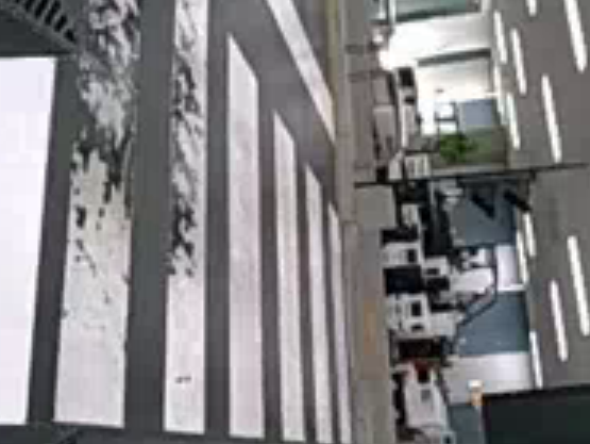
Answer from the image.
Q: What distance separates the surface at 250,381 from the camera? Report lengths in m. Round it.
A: 3.69 m
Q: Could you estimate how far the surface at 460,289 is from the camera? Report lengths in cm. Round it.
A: 1067 cm
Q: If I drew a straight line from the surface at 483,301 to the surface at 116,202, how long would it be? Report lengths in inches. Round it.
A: 350 in
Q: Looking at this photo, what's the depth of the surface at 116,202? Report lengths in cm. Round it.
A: 248 cm
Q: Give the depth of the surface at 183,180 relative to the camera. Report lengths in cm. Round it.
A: 311 cm
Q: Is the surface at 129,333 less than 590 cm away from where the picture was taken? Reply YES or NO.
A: YES
